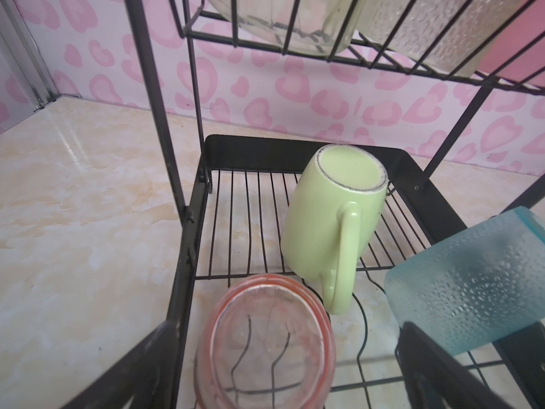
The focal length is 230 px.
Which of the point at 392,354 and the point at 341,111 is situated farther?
the point at 341,111

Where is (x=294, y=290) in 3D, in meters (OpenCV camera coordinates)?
(0.012, 0.042, 0.120)

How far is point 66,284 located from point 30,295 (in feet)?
0.082

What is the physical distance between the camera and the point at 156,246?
257 millimetres

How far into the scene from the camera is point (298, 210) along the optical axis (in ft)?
0.628

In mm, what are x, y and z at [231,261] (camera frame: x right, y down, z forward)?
(-44, 59, 253)

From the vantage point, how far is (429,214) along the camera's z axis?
27.8 centimetres

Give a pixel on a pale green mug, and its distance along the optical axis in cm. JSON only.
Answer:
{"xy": [323, 227], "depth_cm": 17.2}

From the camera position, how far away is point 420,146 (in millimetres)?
479

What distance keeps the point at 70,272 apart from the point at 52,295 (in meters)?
0.021

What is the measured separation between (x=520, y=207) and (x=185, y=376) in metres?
0.278

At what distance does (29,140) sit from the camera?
1.146 ft

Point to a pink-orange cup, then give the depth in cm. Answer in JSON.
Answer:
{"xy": [267, 347], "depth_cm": 10.7}

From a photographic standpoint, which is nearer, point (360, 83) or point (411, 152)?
point (360, 83)

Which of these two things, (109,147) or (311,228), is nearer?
(311,228)

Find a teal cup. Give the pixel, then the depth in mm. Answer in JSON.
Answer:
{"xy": [490, 276], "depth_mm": 147}

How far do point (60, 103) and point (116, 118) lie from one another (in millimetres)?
106

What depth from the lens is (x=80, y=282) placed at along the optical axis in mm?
225

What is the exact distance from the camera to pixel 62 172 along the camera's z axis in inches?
12.41

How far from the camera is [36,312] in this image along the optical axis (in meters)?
0.206
